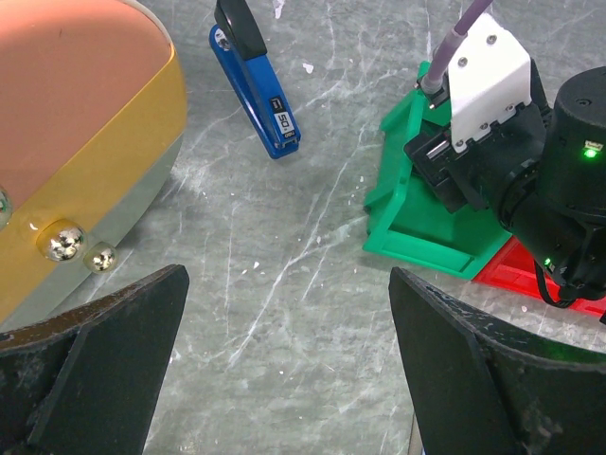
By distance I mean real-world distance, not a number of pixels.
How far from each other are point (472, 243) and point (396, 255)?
0.08 meters

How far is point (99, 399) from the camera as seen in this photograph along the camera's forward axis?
0.09 m

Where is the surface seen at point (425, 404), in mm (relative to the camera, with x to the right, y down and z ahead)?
(37, 53, 111)

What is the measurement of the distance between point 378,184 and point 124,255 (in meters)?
0.25

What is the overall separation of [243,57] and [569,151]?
26.7 centimetres

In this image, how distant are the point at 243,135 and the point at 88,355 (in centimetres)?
31.4

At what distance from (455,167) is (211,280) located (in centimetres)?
23.2

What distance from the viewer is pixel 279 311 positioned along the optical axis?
35.3cm

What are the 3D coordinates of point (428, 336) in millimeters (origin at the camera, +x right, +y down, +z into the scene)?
(37, 31, 110)

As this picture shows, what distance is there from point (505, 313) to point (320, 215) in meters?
0.24

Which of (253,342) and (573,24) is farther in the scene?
(573,24)

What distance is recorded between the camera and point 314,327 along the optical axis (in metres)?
0.36

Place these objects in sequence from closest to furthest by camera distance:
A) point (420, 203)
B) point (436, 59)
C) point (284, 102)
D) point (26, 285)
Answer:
point (26, 285) < point (436, 59) < point (284, 102) < point (420, 203)

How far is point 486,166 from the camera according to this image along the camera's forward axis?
0.902ft

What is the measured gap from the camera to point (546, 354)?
0.07 metres

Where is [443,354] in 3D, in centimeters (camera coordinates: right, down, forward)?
(3.8, 3.3, 9.8)

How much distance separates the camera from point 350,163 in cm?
39.8

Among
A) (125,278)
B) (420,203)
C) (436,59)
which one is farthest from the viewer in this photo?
(420,203)

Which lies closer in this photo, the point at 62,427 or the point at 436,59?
the point at 62,427

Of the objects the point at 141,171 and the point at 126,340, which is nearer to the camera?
the point at 126,340

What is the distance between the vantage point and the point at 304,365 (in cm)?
35.0

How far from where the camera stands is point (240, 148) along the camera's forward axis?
0.37 meters

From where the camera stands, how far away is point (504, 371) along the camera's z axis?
0.228 ft
